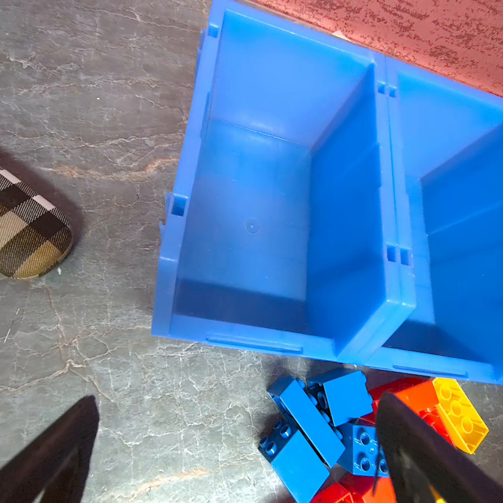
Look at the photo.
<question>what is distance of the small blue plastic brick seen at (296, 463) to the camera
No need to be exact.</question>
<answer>around 213 mm</answer>
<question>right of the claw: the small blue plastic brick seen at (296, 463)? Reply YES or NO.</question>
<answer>YES</answer>
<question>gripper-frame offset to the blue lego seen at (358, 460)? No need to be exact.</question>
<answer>right 93 mm, down 145 mm, forward 62 mm</answer>
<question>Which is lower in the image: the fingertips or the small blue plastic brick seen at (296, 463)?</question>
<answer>the small blue plastic brick seen at (296, 463)</answer>
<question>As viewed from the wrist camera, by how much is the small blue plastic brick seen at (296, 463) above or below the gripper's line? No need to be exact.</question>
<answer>down 144 mm</answer>
